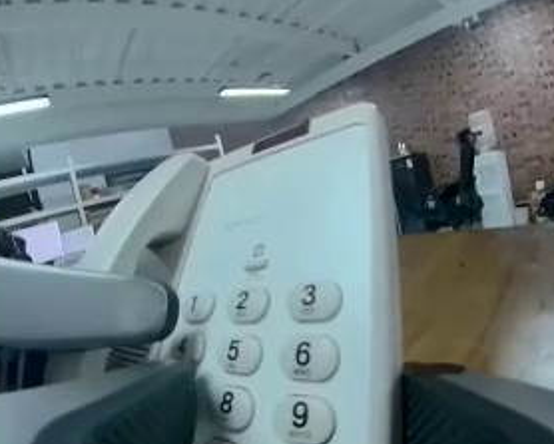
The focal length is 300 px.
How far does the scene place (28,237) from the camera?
2.456 m

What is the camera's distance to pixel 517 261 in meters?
0.506

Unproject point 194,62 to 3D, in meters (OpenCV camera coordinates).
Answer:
(-1.087, -2.050, 3.548)

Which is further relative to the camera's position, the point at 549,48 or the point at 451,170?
the point at 451,170

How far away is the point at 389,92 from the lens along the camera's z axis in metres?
3.773

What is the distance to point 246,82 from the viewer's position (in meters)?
4.575

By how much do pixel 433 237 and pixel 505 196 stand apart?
2539 mm

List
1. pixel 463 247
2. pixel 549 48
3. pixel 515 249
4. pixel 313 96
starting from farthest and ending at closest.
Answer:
pixel 313 96, pixel 549 48, pixel 463 247, pixel 515 249

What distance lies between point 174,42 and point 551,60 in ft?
13.339

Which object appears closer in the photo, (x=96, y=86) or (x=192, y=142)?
(x=96, y=86)

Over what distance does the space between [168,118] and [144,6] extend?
2.210 m

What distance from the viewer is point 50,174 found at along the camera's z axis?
2.958m

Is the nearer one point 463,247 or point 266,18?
point 463,247

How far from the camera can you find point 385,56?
3.637 meters

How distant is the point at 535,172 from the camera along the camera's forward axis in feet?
8.605

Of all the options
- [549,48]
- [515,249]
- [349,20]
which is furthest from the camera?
[349,20]

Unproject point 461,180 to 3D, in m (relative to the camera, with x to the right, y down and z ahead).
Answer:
(1.692, -0.382, 2.460)

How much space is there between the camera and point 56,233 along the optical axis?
8.566 feet

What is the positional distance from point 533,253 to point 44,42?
11.925 feet

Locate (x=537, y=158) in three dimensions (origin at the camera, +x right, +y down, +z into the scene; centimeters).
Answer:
(281.8, -68.5, 256.6)

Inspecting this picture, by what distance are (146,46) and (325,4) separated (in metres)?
2.029

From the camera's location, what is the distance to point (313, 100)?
16.025 feet

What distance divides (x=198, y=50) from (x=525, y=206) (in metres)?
4.210
